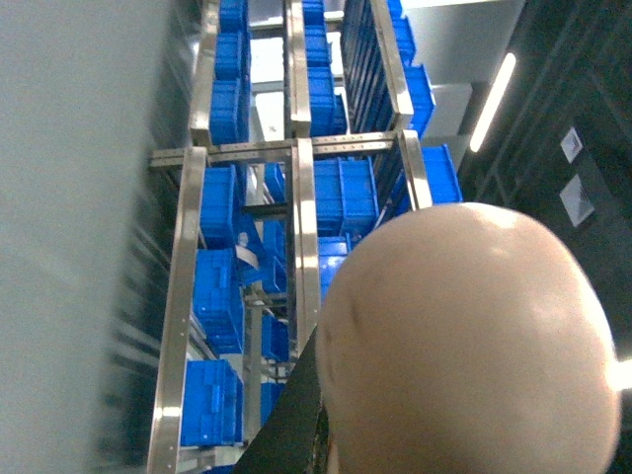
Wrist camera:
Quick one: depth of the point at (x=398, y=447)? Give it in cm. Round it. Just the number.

6

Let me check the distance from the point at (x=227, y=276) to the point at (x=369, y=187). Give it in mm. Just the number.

811

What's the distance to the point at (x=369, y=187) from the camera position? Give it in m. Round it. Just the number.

1.94

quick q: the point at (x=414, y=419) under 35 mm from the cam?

no

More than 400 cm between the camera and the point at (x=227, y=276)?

no

